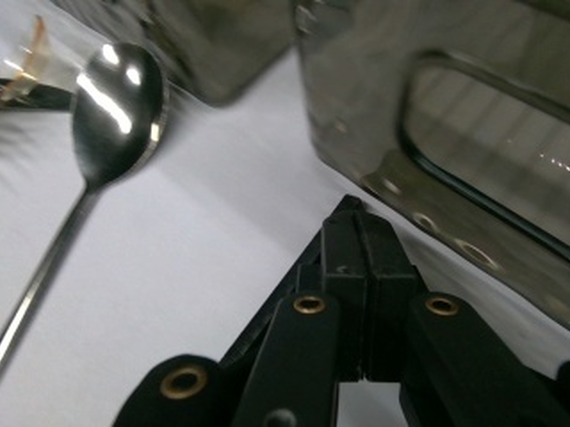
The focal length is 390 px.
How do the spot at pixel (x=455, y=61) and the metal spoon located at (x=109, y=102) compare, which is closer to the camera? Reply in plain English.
Weighing the spot at pixel (x=455, y=61) against the metal spoon located at (x=109, y=102) for camera distance, the nearer is the spot at pixel (x=455, y=61).
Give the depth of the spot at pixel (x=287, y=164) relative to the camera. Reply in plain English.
The scene depth at the spot at pixel (x=287, y=164) is 5.2 inches.
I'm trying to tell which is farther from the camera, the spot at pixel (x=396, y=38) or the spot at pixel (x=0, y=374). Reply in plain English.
Comparing the spot at pixel (x=396, y=38) with the spot at pixel (x=0, y=374), the object at greater depth is the spot at pixel (x=0, y=374).
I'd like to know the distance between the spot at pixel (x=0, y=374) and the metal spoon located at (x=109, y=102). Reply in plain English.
In the real scene, the spot at pixel (x=0, y=374) and the metal spoon located at (x=109, y=102) are separated by 3.6 inches, point to point.
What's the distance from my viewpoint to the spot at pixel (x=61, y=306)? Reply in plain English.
Seen from the camera, the spot at pixel (x=61, y=306) lies at a depth of 4.9 inches.
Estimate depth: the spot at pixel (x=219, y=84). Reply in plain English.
Looking through the camera, the spot at pixel (x=219, y=84) is about 5.5 inches away.
